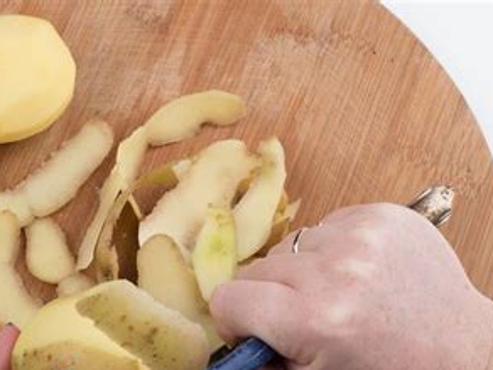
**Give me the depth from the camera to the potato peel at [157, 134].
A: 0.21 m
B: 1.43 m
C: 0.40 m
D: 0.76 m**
D

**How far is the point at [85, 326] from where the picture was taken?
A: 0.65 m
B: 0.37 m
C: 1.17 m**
A

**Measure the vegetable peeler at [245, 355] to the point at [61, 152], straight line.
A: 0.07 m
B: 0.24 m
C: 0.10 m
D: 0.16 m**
D

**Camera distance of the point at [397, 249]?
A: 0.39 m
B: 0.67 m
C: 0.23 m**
B

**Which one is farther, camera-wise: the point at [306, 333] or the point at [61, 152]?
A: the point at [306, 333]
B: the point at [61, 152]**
B

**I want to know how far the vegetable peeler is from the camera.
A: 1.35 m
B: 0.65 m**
B

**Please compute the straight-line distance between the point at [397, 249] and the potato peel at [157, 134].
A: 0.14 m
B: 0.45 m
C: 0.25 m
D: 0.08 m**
A

